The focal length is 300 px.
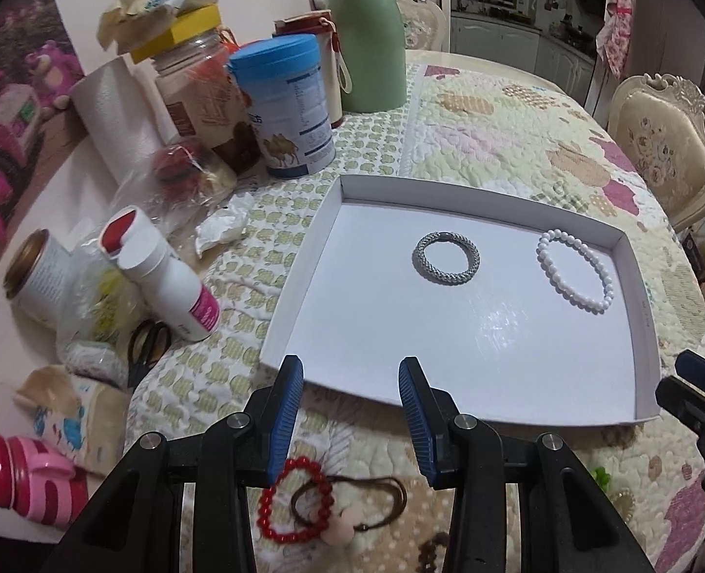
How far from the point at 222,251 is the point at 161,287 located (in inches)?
4.58

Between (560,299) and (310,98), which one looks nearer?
(560,299)

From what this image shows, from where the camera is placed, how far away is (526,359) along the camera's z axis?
209mm

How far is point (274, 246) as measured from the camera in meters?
0.303

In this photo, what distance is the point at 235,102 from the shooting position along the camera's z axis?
31.7 cm

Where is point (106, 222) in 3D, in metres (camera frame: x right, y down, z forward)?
(-0.252, -0.068, 0.227)

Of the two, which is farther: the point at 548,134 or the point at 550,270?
the point at 548,134

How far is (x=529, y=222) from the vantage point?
0.912ft

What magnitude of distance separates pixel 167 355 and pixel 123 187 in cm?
19.3

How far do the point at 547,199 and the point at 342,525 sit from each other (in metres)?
0.401

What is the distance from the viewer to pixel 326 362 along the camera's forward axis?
0.749 ft

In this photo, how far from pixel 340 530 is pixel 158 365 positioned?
0.685 ft

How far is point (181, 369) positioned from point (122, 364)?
0.267ft

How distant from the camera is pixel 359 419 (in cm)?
20.5

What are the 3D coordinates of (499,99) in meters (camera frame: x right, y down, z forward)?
(0.302, -0.383, 0.473)

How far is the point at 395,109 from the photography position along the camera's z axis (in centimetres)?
45.0

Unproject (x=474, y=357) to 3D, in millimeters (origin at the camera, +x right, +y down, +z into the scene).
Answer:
(95, 55, 216)

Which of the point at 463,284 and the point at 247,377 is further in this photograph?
the point at 463,284

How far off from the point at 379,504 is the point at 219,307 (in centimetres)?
21.8

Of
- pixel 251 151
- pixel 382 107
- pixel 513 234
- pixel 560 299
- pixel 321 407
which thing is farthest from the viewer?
pixel 382 107

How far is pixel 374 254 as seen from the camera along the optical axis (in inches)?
11.02

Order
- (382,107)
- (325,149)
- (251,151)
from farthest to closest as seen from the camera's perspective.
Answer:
(382,107) → (251,151) → (325,149)

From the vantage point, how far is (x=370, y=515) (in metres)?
0.164
